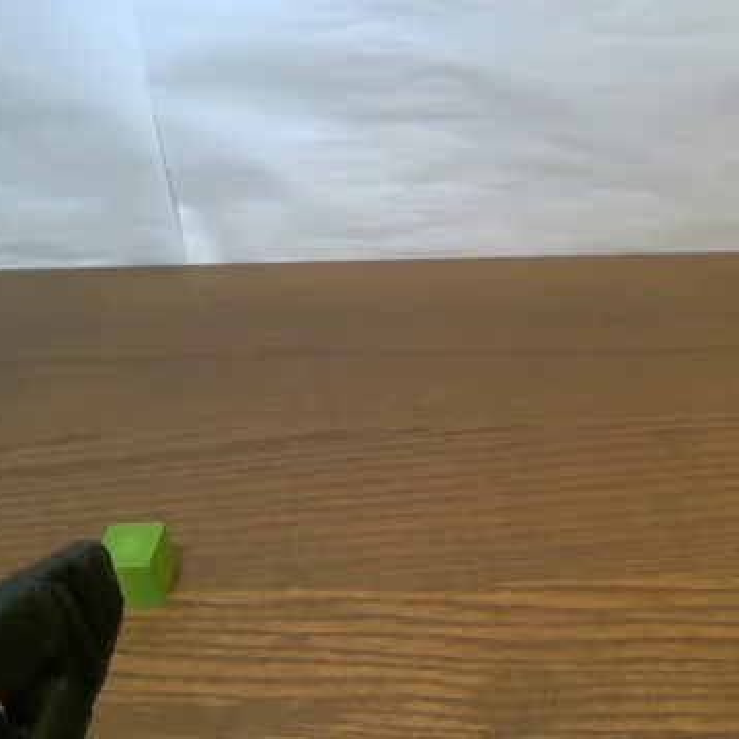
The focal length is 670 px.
[INFO] remaining fingertip advance to the green cube (centimetres): 16
[INFO] the green cube L/R of the fingertips: left
